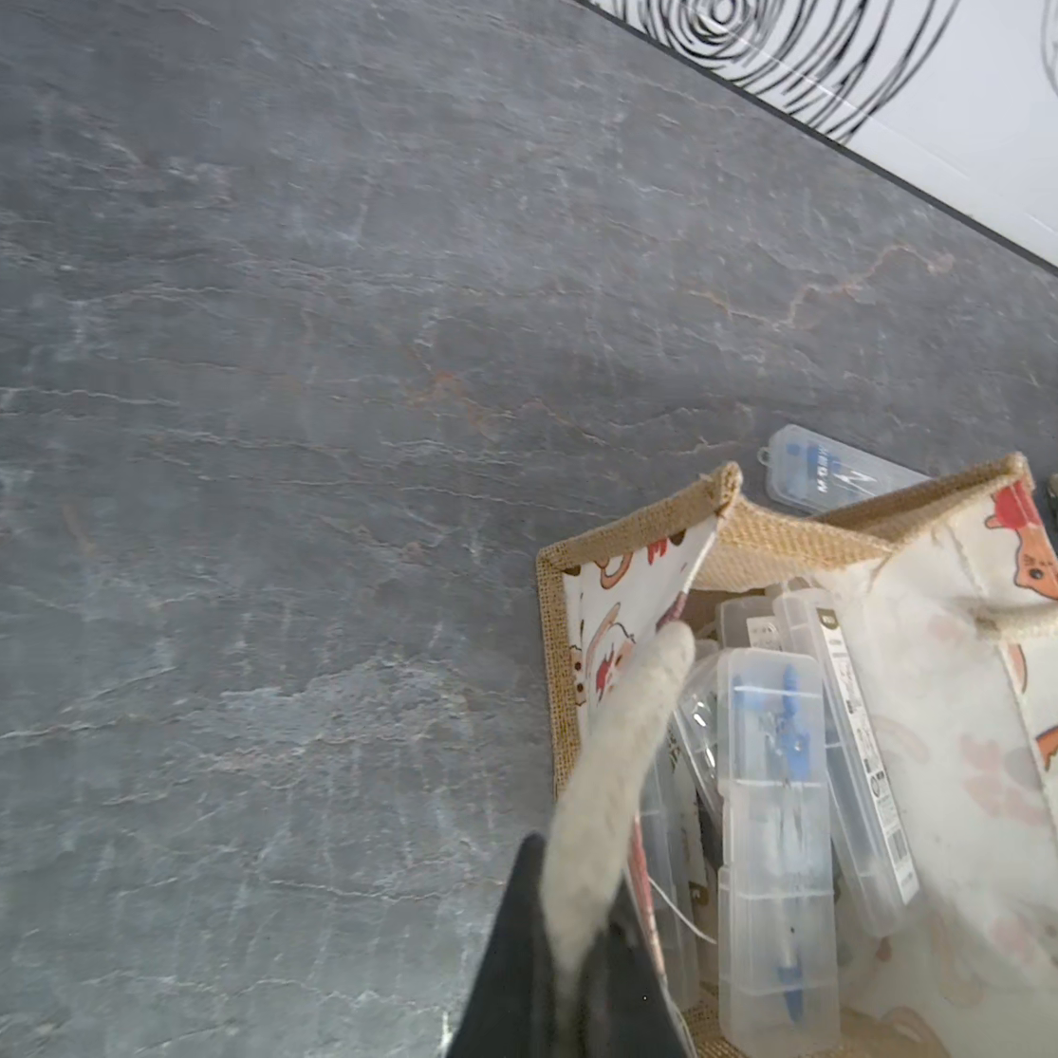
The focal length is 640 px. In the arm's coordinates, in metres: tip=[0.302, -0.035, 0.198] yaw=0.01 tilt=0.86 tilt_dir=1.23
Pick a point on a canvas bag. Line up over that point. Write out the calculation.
Canvas bag: at (1032, 960)
Where the gripper would land: (397, 769)
Error right in the image ≈ 0.213 m
Error up in the image ≈ -0.059 m
Image right, in the arm's axes = (cos(yaw), sin(yaw)) = (cos(0.01), sin(0.01)) = (1.000, 0.010)
Image up, in the arm's axes = (-sin(yaw), cos(yaw)) = (-0.010, 1.000)
Move = error right × image right + error up × image up = 0.213 × (1.000, 0.010) + (-0.059) × (-0.010, 1.000) = (0.214, -0.057) m
Target = tip + move = (0.302, -0.035) + (0.214, -0.057) = (0.516, -0.092) m
Distance to move = √(0.214² + (-0.057)²) = 0.221 m
Lined up before moving (within 0.02 m)? 0.221 ≥ 0.02, so no
